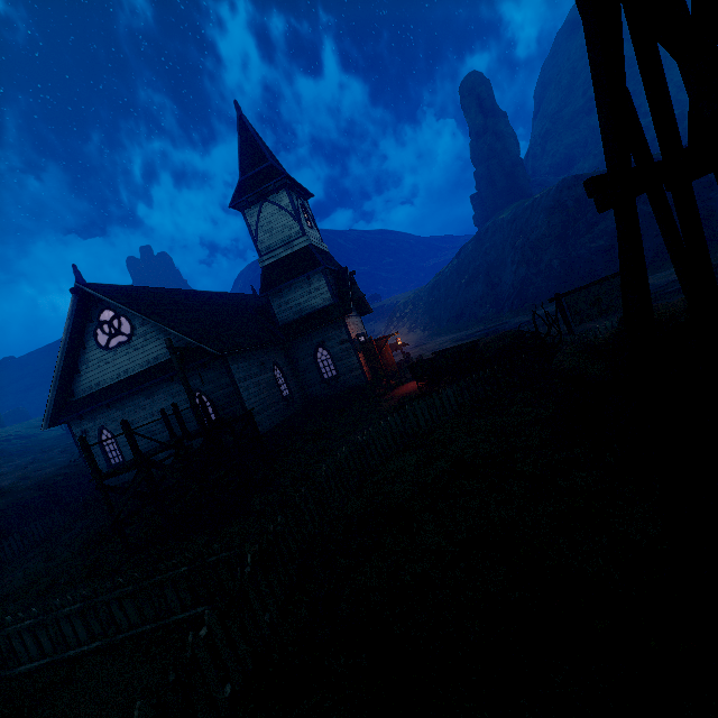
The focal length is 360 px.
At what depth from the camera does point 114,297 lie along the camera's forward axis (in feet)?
52.5

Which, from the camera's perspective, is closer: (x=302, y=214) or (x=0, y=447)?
(x=302, y=214)

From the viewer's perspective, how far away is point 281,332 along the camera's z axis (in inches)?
828

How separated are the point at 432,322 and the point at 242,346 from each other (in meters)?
45.9

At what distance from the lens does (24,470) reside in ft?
93.1

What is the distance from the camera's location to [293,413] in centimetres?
1941

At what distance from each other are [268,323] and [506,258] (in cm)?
4042

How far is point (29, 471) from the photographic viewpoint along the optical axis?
27.9 m

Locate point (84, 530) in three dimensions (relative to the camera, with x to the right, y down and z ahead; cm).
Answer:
(-1162, 725, 1521)

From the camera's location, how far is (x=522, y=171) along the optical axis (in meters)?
66.6

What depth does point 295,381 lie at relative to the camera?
2111cm

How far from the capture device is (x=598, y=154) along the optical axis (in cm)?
7044

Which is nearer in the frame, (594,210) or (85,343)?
(85,343)

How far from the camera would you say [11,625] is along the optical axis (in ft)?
20.4

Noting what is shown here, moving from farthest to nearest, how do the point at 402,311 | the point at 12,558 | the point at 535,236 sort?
1. the point at 402,311
2. the point at 535,236
3. the point at 12,558

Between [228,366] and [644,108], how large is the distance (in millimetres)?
102787

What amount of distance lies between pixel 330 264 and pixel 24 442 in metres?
54.6

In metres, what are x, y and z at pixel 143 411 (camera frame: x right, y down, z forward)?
(-10.32, 2.49, 17.16)

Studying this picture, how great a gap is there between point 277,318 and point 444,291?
45.4 meters

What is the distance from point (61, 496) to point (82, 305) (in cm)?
1285

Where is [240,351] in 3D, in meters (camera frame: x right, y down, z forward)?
(-5.61, -0.35, 17.02)

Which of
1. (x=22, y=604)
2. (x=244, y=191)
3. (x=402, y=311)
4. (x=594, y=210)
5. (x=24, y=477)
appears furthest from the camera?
(x=402, y=311)

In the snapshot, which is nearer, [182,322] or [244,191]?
[182,322]
